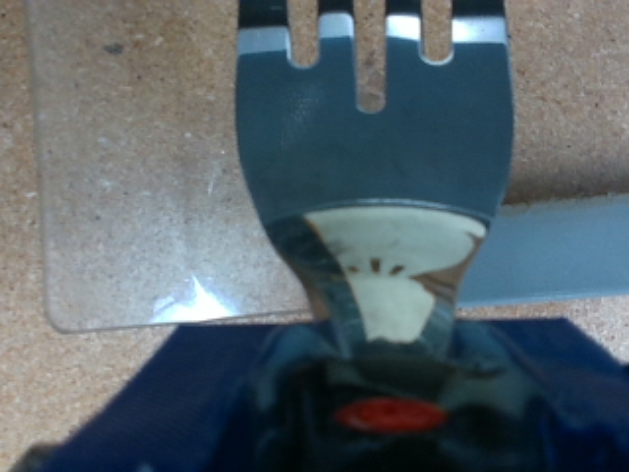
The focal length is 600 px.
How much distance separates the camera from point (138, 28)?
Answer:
It's about 20.7 centimeters away.
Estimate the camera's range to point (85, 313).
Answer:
About 20.4 centimeters.
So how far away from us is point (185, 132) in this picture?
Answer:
I'd say 20.4 centimeters.
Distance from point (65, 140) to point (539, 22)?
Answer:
It comes to 16.3 centimeters.
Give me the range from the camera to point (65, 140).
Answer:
I'd estimate 20.8 centimeters.
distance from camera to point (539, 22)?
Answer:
Close to 19.2 centimeters.
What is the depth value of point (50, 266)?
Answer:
Point (50, 266) sits about 20.7 centimeters away.
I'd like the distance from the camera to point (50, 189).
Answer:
Around 20.8 centimeters.
